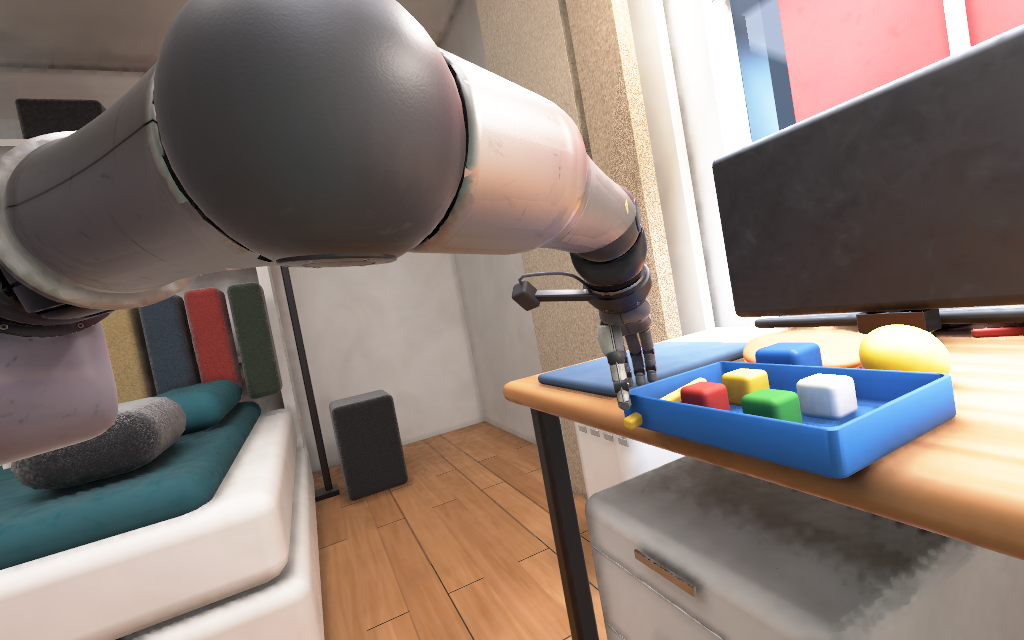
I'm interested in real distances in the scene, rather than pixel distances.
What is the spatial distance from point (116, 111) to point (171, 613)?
142.1 centimetres

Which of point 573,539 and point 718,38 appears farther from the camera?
point 718,38

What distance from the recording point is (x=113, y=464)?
120.6 cm

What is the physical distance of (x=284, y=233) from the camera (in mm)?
125

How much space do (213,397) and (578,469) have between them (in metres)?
1.539

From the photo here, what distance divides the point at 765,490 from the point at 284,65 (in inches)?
35.06

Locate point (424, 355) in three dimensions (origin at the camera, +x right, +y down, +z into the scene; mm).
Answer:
(-667, 271, 3448)

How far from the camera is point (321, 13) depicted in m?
0.109

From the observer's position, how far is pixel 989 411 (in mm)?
357

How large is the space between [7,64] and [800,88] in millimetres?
3864

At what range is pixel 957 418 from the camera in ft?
1.165

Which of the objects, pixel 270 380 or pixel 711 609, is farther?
pixel 270 380

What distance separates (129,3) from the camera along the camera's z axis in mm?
2243

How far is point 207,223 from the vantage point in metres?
0.142

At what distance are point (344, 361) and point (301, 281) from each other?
62.4cm

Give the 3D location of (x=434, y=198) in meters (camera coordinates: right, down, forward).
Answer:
(-0.024, -0.038, 0.140)

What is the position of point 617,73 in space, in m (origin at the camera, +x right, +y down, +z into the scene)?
(0.314, -0.733, 1.345)

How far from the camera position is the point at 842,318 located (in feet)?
2.384

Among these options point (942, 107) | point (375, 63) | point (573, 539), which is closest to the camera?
point (375, 63)

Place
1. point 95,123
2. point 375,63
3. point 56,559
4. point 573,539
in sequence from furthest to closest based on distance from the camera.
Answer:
point 56,559
point 573,539
point 95,123
point 375,63

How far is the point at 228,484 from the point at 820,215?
62.45 inches

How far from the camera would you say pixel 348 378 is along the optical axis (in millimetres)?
3214

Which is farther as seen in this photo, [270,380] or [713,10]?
[270,380]
